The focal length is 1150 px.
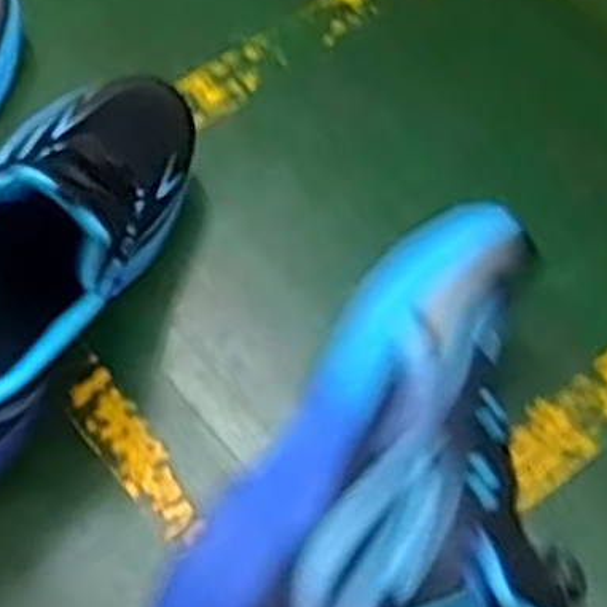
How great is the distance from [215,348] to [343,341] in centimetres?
13.0

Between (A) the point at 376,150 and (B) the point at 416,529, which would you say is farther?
(A) the point at 376,150

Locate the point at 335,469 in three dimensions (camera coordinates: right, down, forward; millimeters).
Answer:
(13, 71, 501)

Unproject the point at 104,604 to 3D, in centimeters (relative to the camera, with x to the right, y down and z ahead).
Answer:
(-9.7, 14.7, 55.6)

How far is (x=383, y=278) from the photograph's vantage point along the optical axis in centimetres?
52.7

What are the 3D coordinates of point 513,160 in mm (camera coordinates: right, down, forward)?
(123, -85, 698)

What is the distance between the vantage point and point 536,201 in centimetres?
68.2

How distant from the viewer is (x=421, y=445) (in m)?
0.51

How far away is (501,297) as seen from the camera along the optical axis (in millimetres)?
546

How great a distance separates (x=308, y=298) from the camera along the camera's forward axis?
653mm

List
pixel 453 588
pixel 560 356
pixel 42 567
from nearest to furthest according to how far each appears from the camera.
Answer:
1. pixel 453 588
2. pixel 42 567
3. pixel 560 356

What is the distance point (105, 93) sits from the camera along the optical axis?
2.097 ft

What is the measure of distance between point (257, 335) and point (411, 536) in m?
0.18

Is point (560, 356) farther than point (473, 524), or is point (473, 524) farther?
point (560, 356)

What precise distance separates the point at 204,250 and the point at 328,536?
233 mm

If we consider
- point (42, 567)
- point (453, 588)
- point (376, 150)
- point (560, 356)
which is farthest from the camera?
point (376, 150)

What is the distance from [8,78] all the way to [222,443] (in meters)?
0.28

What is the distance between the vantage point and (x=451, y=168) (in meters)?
0.70

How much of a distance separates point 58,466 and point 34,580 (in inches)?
2.38

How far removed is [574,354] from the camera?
63.1cm

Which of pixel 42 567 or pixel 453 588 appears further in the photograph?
pixel 42 567

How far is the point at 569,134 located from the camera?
712 mm

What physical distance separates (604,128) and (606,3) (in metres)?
0.11
